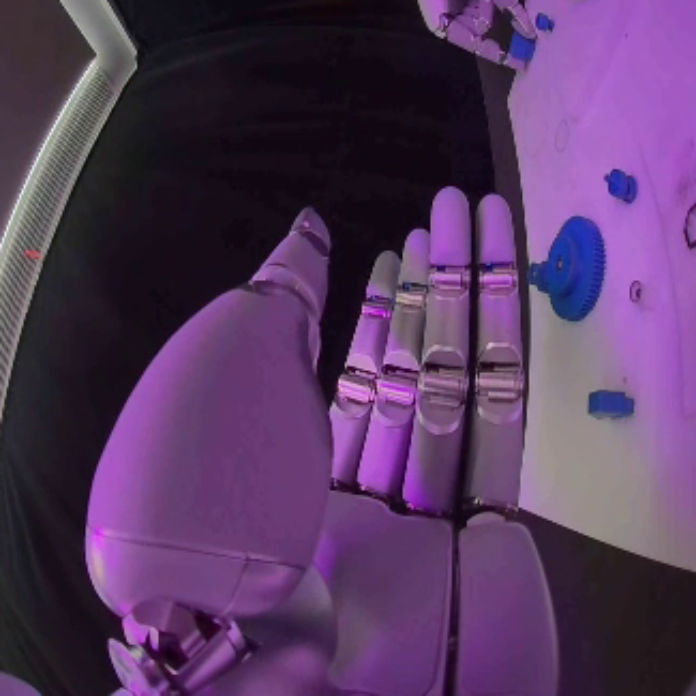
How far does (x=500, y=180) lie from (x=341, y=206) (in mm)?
371

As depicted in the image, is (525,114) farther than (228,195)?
No

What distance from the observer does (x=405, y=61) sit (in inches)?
27.17

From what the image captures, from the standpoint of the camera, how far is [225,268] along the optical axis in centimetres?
62.3

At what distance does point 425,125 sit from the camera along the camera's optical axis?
65.3cm

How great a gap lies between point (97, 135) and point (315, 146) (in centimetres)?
93.8

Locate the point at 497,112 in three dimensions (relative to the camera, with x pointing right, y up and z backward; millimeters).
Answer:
(232, 268, -350)

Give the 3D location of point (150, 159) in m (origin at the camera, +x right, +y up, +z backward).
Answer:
(-0.598, 0.470, -0.690)

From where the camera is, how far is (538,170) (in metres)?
0.243

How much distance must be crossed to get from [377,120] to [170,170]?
0.598 meters

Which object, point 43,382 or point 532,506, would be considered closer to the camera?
point 532,506

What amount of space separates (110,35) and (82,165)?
49.0 cm

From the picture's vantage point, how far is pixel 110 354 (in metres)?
0.614

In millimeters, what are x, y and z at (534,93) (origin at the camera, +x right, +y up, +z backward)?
(210, 209, -234)

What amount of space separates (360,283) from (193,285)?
0.392 metres

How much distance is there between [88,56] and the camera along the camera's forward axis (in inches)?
24.22

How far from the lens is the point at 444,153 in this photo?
0.639 m

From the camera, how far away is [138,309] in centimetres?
62.6

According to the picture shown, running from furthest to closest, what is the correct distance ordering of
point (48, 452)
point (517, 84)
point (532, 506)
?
point (48, 452) → point (517, 84) → point (532, 506)

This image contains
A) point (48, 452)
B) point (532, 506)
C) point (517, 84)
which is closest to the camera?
point (532, 506)

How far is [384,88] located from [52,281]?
1.198 metres

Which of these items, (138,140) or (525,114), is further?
(138,140)

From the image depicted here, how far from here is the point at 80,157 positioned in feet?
2.339
